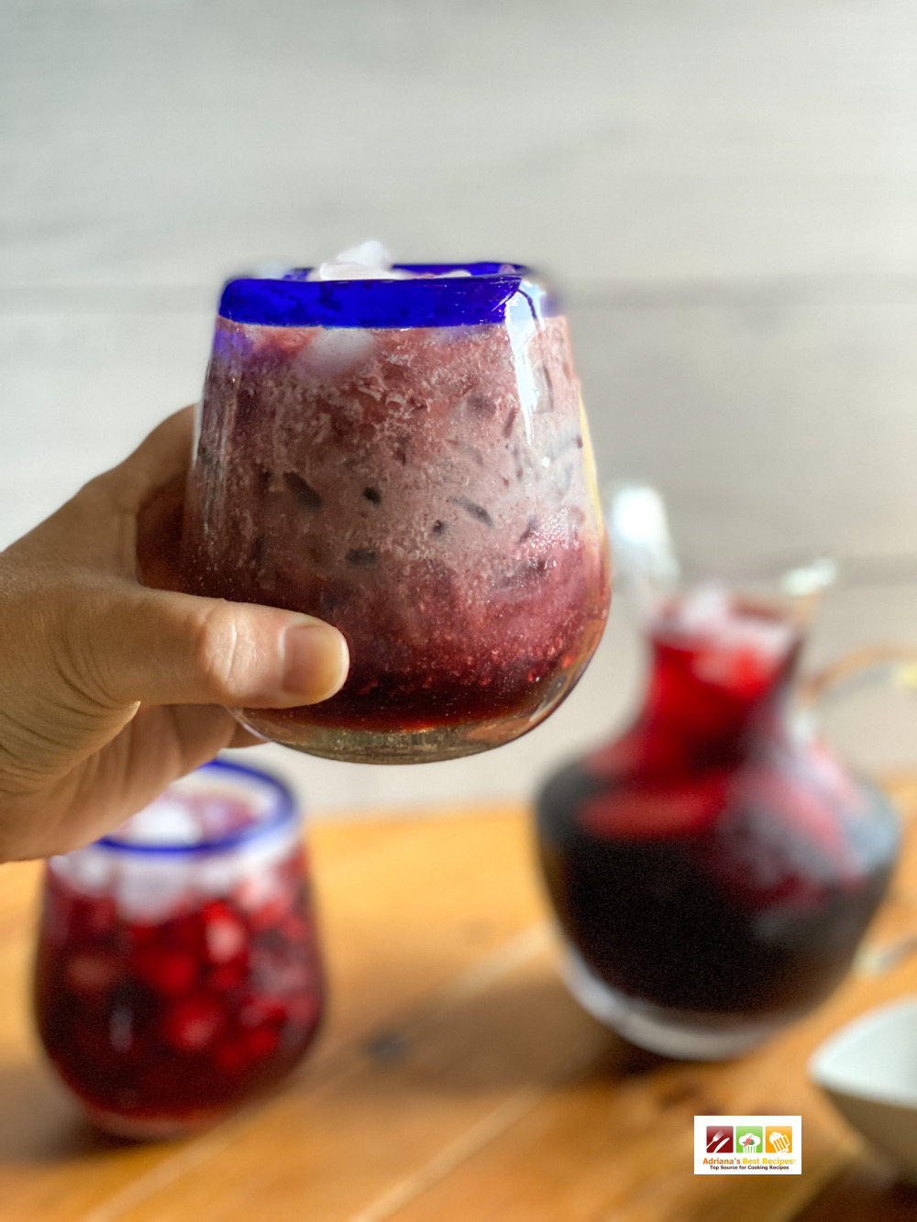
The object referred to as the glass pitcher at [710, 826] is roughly 20.5 centimetres long.
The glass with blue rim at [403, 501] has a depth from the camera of 44.5 centimetres.
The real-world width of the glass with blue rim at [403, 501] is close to 10.0 centimetres.
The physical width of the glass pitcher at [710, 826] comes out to 13.2 centimetres.
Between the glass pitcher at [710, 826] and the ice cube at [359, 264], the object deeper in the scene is the glass pitcher.
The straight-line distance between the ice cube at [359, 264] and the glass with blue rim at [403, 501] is 6.5 centimetres.
